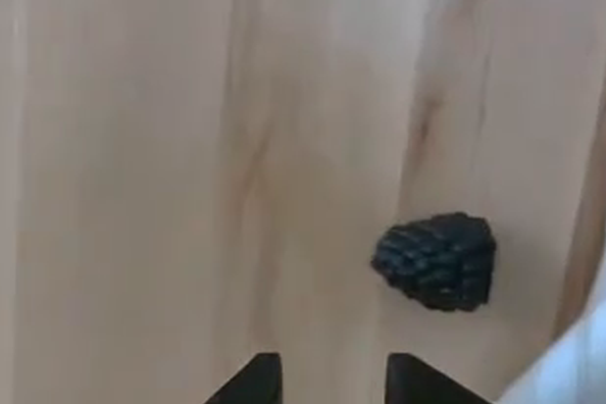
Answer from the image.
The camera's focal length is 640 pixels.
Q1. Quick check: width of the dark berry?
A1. 2.8 centimetres

